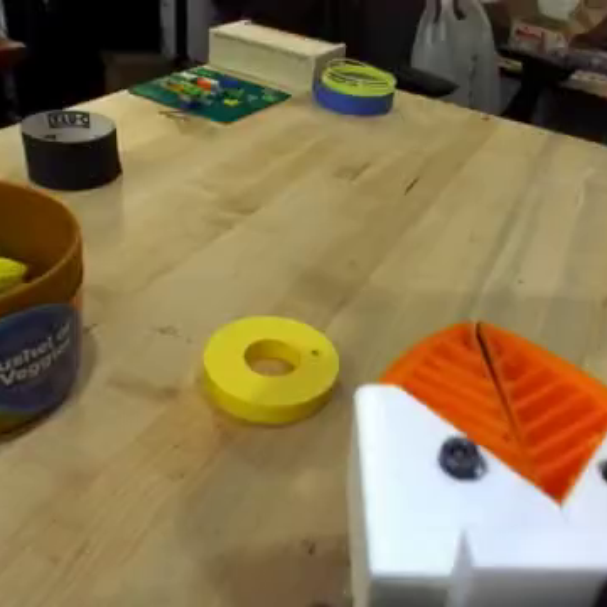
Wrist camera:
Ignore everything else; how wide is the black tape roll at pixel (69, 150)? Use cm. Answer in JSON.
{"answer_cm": 8.1}
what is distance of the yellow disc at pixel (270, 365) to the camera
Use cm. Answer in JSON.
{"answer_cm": 41.6}
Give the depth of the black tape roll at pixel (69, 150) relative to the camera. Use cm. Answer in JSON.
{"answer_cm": 56.2}
